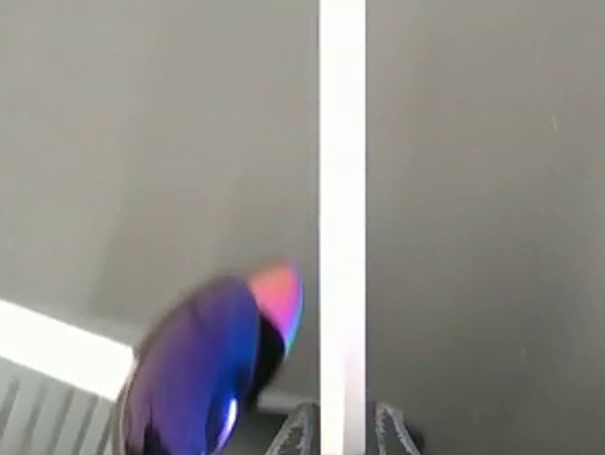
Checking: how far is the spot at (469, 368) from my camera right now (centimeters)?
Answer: ~28.5 cm
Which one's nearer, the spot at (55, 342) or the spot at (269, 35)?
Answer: the spot at (55, 342)
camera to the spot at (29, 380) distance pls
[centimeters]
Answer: ~25.0 cm
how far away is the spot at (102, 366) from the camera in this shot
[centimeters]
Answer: ~19.5 cm
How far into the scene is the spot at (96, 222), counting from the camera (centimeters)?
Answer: ~38.1 cm
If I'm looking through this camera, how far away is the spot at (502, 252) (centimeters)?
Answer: ~29.2 cm
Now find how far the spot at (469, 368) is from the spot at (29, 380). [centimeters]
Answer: ~15.0 cm
